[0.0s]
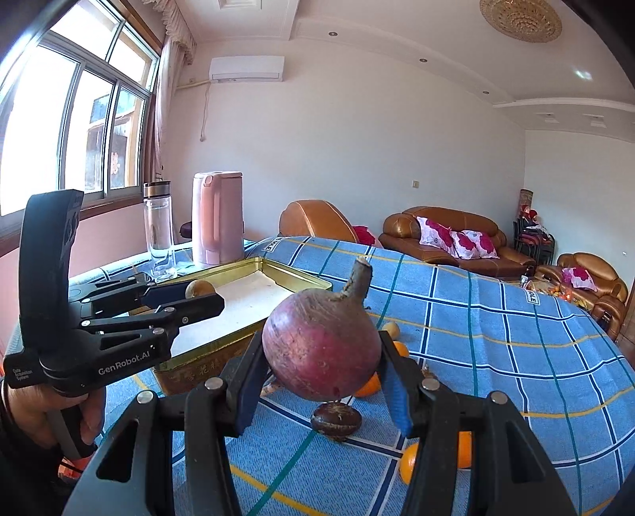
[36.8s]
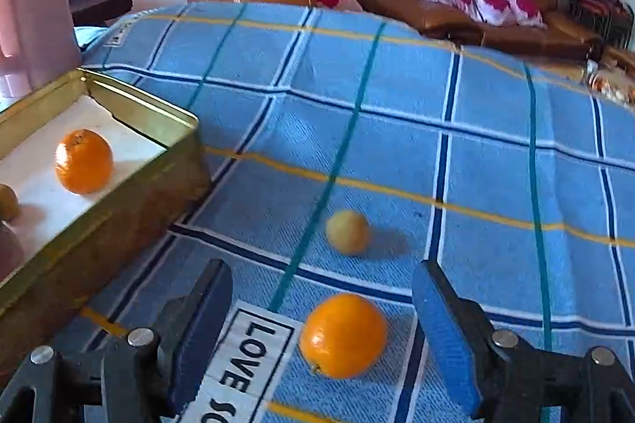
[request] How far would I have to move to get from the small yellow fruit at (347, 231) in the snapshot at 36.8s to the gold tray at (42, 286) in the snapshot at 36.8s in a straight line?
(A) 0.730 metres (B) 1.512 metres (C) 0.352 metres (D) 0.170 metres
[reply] D
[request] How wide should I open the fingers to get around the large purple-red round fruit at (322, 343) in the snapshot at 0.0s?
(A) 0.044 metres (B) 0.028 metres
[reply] A
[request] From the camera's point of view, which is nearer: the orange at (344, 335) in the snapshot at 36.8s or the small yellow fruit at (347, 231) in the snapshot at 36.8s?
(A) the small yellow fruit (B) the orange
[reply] B
